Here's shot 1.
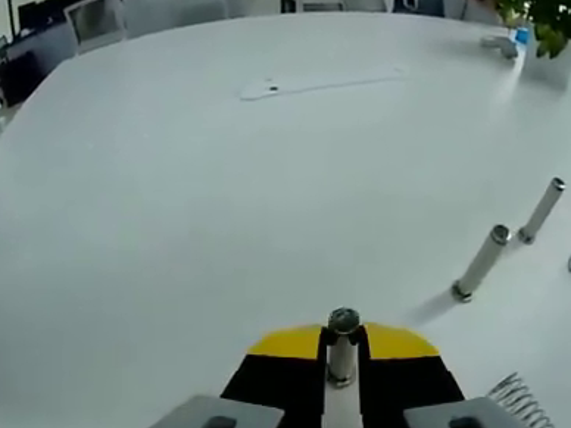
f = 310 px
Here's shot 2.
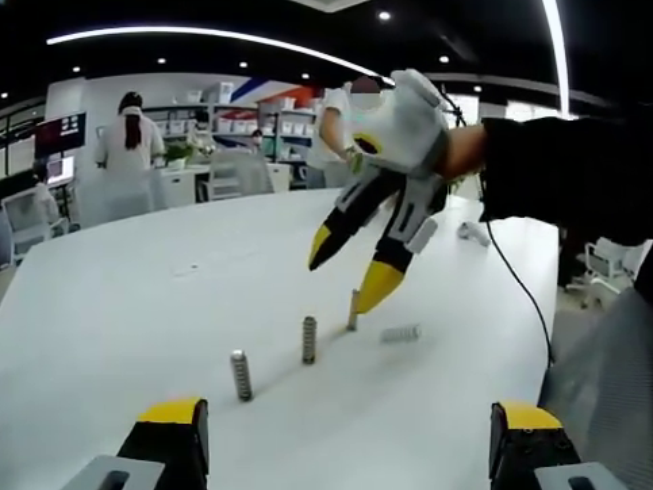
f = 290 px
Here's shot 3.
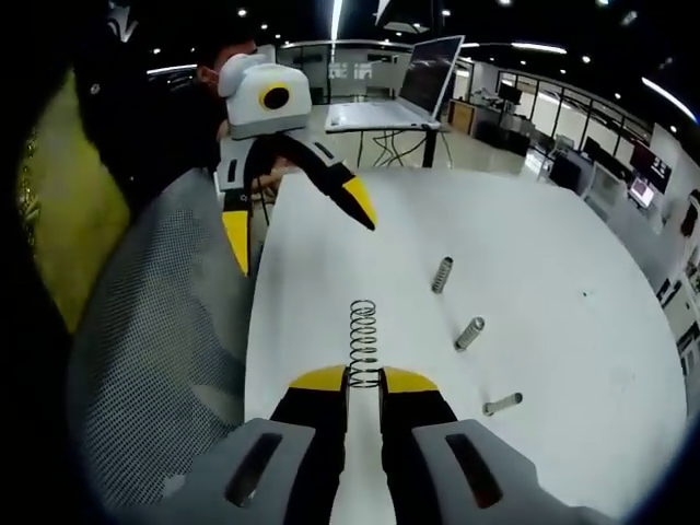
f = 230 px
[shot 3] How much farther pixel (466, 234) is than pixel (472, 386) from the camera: 18 cm.
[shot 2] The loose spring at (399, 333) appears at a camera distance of 36 cm.
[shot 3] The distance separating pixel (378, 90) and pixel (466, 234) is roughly 598 cm.
